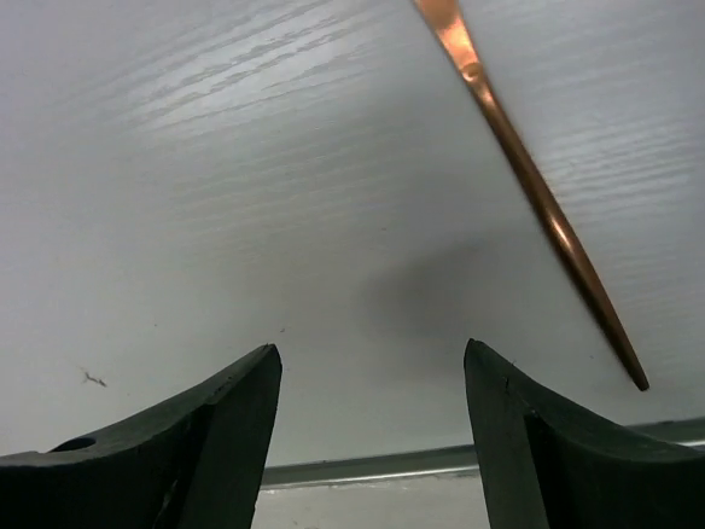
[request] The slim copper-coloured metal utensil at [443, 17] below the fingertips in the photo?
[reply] No
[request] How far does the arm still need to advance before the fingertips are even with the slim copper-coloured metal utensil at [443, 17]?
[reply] Approximately 7.9 cm
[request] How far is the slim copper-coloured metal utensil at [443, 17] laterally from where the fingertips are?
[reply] Right by 2.3 cm
